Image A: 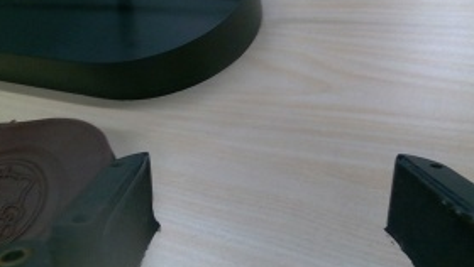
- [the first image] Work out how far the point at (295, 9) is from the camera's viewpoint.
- The scene depth at the point at (295, 9) is 259 mm.
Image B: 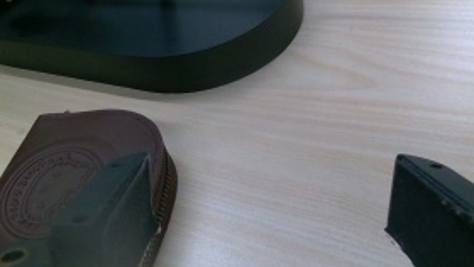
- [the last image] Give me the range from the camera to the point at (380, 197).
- Measured from the camera, the point at (380, 197) is 163 mm away.
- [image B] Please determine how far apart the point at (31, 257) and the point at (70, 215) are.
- A straight line from the point at (31, 257) to the point at (70, 215) would be 10 mm long.
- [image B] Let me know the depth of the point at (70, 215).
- The depth of the point at (70, 215) is 70 mm.
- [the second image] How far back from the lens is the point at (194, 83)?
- The scene depth at the point at (194, 83) is 225 mm.
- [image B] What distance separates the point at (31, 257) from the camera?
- The point at (31, 257) lies at roughly 62 mm from the camera.
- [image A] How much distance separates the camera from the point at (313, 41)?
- The camera is separated from the point at (313, 41) by 234 mm.
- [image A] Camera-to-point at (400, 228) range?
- The depth of the point at (400, 228) is 95 mm.
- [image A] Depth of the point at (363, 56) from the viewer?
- The distance between the lens and the point at (363, 56) is 218 mm.
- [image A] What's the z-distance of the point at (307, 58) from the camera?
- The camera sees the point at (307, 58) at a depth of 224 mm.
